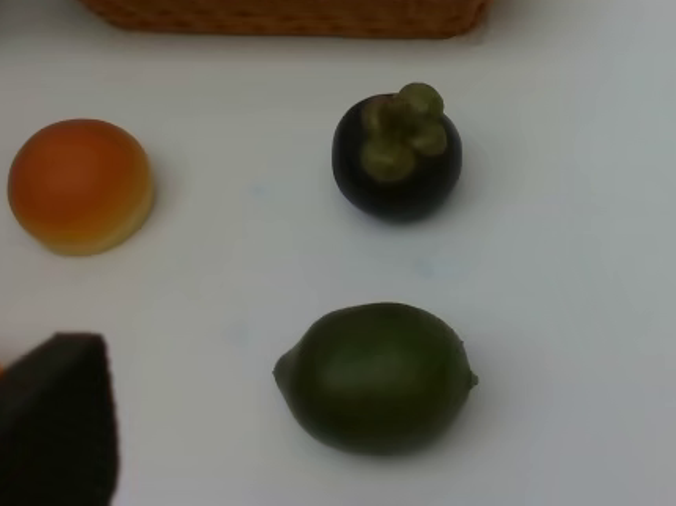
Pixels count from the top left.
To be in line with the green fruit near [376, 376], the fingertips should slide 23 mm left.
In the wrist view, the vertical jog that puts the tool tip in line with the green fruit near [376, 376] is 151 mm down.
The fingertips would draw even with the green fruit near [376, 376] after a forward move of 199 mm.
